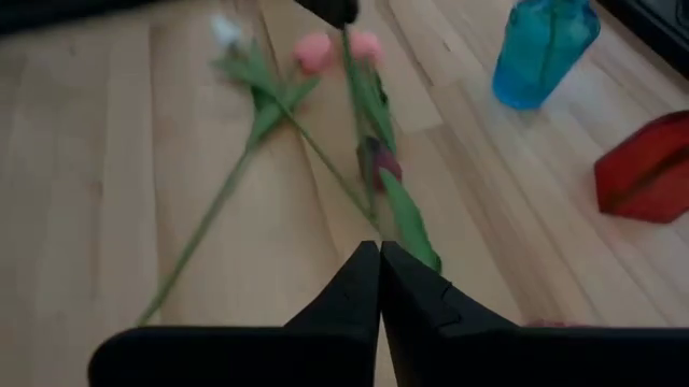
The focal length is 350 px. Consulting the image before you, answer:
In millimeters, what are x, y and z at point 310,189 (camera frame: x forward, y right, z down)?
(298, -32, -4)

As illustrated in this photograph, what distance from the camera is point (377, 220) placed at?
0.925 feet

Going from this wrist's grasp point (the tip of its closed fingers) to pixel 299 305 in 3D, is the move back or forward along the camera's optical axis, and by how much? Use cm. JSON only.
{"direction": "forward", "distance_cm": 14.3}

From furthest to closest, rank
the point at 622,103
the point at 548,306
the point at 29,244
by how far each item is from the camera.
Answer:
1. the point at 622,103
2. the point at 29,244
3. the point at 548,306

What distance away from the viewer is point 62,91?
369 mm

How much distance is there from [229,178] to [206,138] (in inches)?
2.18

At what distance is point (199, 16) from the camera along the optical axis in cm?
42.3

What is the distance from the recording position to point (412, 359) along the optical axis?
0.071 meters

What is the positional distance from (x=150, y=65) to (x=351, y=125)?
0.243 m

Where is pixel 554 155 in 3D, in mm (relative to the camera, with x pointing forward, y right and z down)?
(306, 184, -35)

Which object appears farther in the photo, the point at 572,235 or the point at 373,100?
the point at 373,100

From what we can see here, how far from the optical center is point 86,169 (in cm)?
31.8

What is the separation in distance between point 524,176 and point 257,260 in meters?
0.233

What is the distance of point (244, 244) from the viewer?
276 mm

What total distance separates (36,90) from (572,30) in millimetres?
522

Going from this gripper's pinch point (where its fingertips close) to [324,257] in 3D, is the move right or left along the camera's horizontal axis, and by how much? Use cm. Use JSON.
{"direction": "left", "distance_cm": 2.8}

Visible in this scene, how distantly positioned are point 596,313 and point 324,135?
255 mm

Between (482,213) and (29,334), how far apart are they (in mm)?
352

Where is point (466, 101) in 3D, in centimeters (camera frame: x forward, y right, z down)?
(34.0, 11.7, -9.1)

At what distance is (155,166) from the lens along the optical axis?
0.317 m

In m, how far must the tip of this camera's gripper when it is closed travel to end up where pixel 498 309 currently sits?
0.178

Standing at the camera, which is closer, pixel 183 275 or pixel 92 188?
pixel 183 275

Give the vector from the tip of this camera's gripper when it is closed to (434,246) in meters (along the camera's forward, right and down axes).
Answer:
(0.160, 0.057, 0.022)

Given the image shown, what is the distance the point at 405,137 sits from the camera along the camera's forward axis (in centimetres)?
32.2

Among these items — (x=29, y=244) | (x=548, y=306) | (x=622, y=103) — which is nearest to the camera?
(x=548, y=306)

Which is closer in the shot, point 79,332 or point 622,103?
point 79,332

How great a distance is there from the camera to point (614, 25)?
38.7 centimetres
